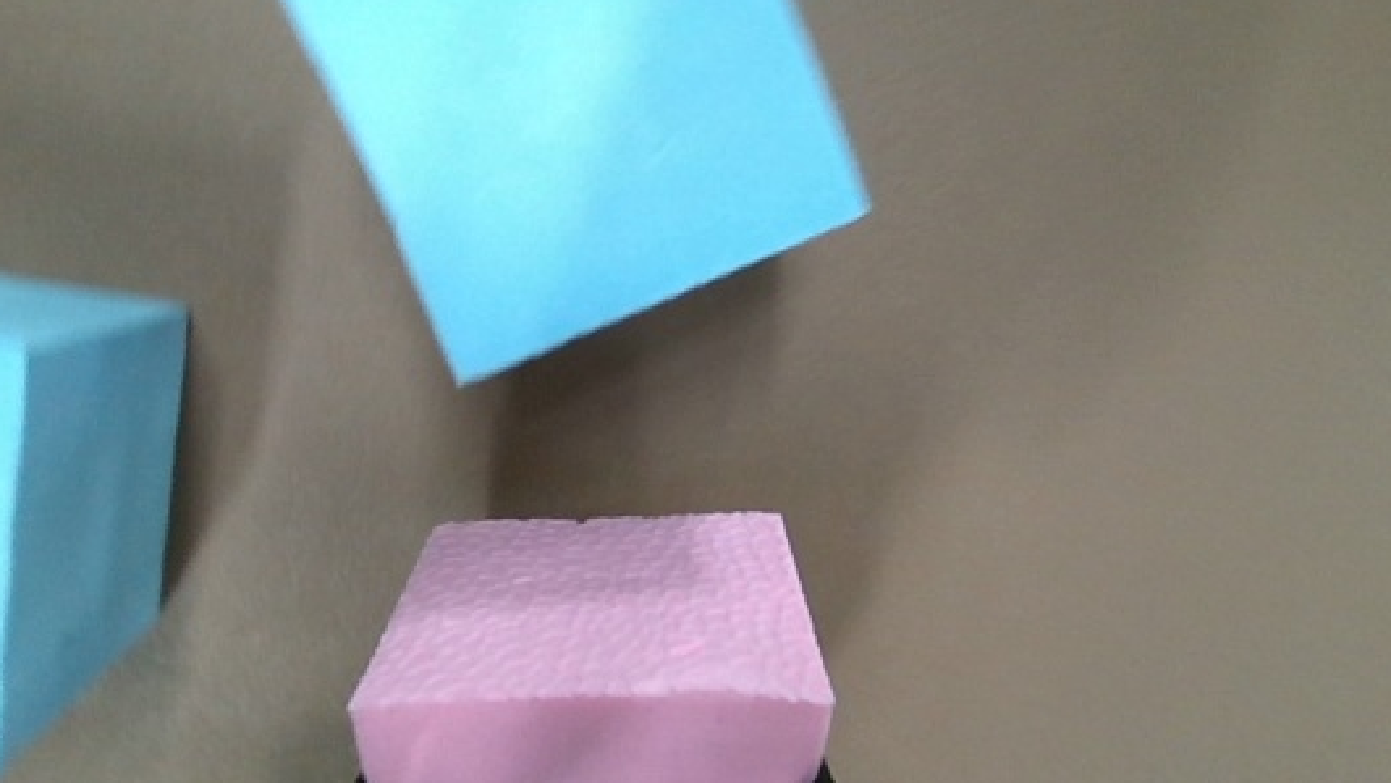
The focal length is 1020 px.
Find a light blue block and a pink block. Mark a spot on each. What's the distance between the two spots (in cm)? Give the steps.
Light blue block: at (548, 27), depth ≈ 12.8 cm
Pink block: at (590, 708), depth ≈ 12.6 cm
Offset across the image ≈ 8.6 cm
Depth offset = 12.8 - 12.6 = 0.2 cm
Straight-line distance = √(offset across the image² + depth offset²) = √(8.6² + 0.2²) = 8.6 cm
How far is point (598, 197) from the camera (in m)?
0.13
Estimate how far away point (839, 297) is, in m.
0.20
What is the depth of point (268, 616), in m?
0.20
